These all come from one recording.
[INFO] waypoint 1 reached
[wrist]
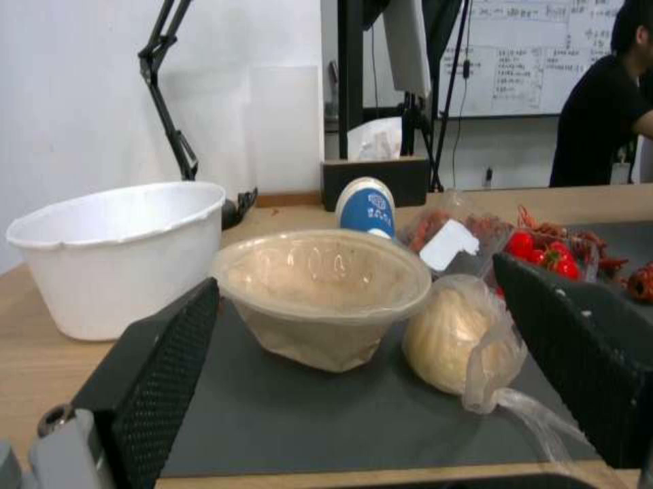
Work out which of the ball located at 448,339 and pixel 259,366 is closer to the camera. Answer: the ball located at 448,339
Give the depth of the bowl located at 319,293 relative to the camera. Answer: 13.6 in
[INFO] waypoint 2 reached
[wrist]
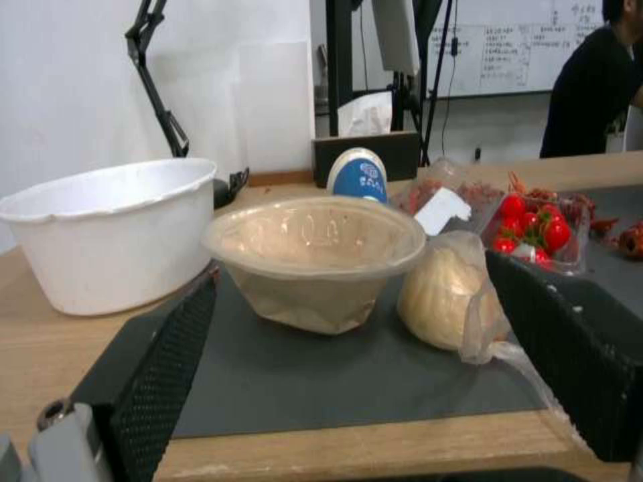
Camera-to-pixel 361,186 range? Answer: 16.0 in
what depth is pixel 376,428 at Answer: 7.9 in
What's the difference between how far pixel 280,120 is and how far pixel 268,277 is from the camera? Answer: 18.7 in
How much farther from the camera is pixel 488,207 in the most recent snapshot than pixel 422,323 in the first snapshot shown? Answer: 6.6 in
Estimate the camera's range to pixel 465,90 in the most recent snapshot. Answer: 97.8 in
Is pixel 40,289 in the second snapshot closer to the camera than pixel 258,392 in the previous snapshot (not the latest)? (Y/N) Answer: N
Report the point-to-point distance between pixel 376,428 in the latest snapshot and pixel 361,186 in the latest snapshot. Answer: 9.8 in
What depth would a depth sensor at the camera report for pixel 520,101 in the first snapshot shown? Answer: 98.1 in
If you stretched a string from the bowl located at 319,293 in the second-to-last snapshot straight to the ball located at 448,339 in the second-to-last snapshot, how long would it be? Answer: 5.4 in
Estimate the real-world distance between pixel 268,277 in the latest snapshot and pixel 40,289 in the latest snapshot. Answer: 13.6 in
